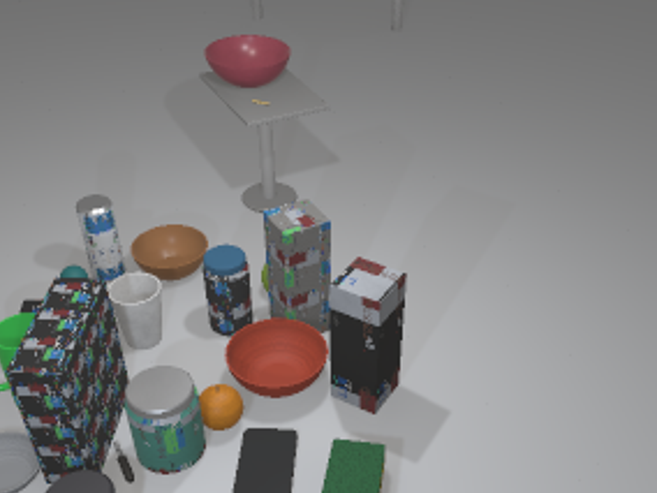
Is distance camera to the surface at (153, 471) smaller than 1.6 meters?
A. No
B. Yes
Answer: B
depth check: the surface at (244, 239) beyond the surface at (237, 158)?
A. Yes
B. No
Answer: B
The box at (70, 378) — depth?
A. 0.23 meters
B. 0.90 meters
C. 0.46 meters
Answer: B
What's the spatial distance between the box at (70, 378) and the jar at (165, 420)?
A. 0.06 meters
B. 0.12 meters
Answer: B
